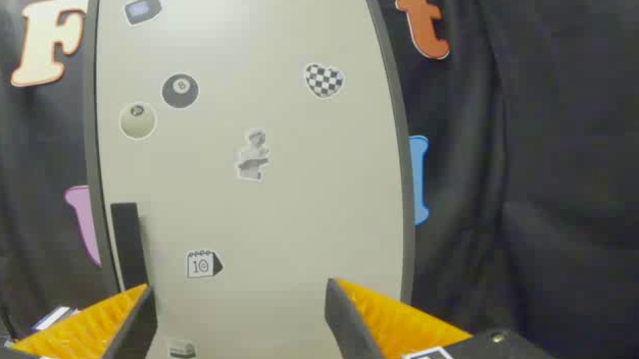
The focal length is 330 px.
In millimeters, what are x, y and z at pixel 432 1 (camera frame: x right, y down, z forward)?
(492, -771, 1093)

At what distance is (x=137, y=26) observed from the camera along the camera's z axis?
329mm

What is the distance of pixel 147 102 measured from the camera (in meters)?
0.336

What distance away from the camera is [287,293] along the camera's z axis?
0.382 metres

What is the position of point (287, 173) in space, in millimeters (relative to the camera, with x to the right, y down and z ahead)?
(-36, -7, 376)

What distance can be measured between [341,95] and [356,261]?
229 mm

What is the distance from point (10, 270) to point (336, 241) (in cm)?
94.2

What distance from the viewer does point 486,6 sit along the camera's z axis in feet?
3.413

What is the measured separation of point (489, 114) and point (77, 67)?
54.06 inches

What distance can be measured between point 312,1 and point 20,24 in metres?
0.968

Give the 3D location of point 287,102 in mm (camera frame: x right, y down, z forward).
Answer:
(-35, -101, 373)

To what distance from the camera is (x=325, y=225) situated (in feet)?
1.275

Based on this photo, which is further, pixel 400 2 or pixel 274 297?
pixel 400 2

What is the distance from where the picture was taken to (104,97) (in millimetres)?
323

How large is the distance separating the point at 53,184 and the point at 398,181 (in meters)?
0.836

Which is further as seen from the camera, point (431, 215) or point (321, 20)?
point (431, 215)

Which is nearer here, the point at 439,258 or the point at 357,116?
the point at 357,116

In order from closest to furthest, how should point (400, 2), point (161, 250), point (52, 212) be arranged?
point (161, 250), point (52, 212), point (400, 2)

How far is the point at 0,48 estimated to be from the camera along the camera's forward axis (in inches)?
23.27

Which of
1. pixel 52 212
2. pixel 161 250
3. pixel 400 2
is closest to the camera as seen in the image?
pixel 161 250

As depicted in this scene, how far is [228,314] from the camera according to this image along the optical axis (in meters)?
0.366

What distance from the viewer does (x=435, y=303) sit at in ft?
3.697

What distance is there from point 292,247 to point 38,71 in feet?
2.967
